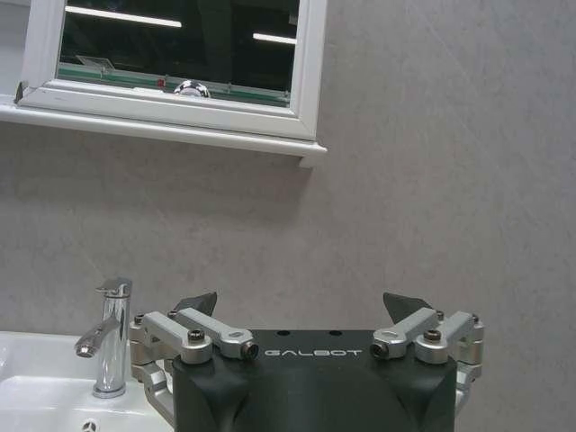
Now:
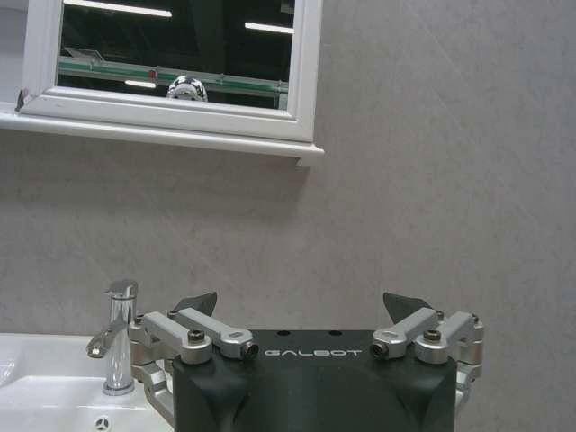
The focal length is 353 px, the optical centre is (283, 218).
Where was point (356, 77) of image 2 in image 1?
[361, 78]
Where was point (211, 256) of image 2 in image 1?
[209, 256]
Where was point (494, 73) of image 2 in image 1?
[502, 76]
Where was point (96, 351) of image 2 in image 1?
[85, 349]
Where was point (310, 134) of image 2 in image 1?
[312, 133]
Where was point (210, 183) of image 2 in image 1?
[210, 181]
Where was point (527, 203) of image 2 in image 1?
[536, 209]
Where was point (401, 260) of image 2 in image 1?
[405, 265]
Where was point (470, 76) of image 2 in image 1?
[477, 79]
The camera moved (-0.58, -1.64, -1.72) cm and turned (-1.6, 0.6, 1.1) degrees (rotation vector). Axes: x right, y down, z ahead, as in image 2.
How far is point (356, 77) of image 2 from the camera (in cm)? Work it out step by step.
In image 1: (361, 78)
Lens distortion: small
Without the rotation = (361, 78) rotated by (1.6, -0.6, -1.1) degrees = (355, 65)
Parallax in y = 65 - 77 = -12 px
Pixels from centre = 65 - 218 = -153 px
Depth = (focal length * move down - pixels from centre * move ahead) / parallax = (353 * (-1.64) - (-153) * (-1.72)) / (-12) = (-578.92 - 263.16) / (-12) = -842.08 / (-12) = 70.2 cm
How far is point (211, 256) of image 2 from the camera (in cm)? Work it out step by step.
In image 1: (209, 256)
Lens distortion: small
Without the rotation = (209, 256) rotated by (1.6, -0.6, -1.1) degrees = (206, 248)
Parallax in y = 248 - 256 = -8 px, too small to triangulate
Depth by eye ≈ 67.6 cm
